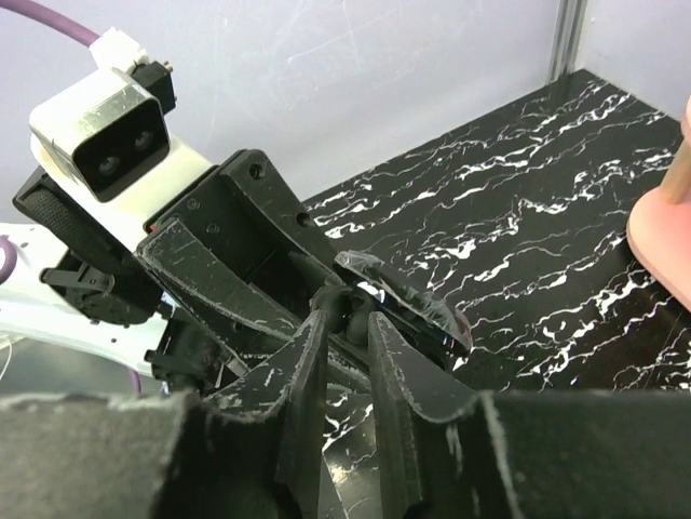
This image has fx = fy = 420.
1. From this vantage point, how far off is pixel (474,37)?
69.7 centimeters
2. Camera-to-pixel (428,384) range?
8.2 centimeters
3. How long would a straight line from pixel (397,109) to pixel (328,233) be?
25.6 centimeters
